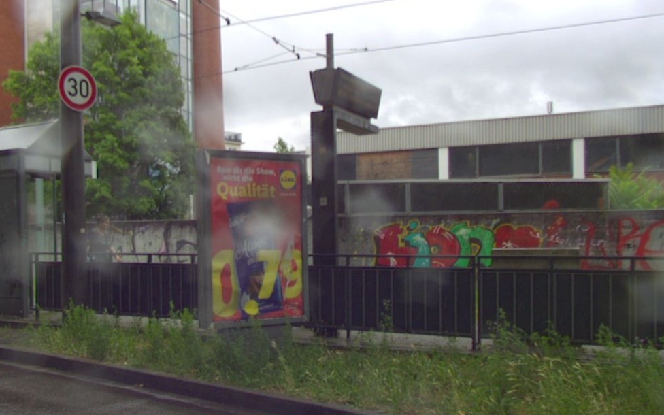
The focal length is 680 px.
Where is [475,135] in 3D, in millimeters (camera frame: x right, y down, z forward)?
(4626, -2275, 23612)

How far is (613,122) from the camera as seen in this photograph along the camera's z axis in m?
22.5

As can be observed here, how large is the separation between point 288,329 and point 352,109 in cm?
299

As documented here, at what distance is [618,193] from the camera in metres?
18.2

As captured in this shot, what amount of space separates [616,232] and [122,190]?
22.2 m

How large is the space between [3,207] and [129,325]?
10.5ft

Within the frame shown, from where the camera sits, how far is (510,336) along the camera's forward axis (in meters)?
7.25

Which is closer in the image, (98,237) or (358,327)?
(358,327)

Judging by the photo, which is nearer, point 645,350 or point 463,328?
point 645,350

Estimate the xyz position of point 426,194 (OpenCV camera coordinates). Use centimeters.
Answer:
(228, -29, 1762)

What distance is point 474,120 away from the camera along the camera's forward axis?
23637mm

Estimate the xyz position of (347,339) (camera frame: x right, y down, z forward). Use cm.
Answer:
(16, 150, 801)

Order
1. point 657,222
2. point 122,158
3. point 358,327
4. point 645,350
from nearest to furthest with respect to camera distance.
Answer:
point 645,350
point 358,327
point 657,222
point 122,158

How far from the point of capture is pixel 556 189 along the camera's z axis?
20.6 m

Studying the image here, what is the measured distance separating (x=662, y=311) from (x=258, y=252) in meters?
3.92

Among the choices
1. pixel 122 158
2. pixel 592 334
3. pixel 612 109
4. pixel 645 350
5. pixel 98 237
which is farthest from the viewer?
pixel 122 158

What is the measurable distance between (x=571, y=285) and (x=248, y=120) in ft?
11.9

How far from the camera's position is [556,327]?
716 centimetres

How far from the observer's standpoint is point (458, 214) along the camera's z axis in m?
17.2

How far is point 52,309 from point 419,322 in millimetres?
5348

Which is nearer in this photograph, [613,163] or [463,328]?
[463,328]

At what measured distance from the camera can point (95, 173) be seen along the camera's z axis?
452 inches

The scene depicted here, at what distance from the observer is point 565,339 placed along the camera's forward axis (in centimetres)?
700
